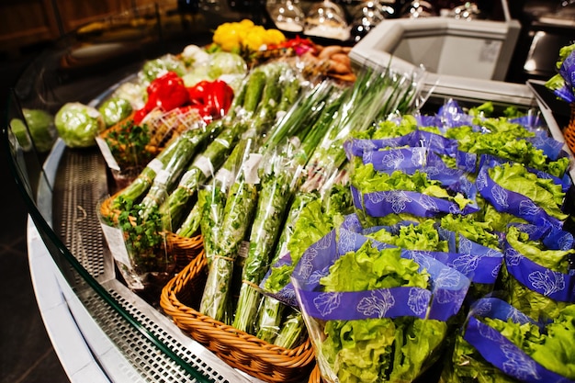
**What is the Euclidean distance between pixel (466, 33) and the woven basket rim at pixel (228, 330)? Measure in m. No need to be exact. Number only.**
1.6

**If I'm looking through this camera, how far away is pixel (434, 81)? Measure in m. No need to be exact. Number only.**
1.3

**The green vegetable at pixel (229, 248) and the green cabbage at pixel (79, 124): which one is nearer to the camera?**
green vegetable

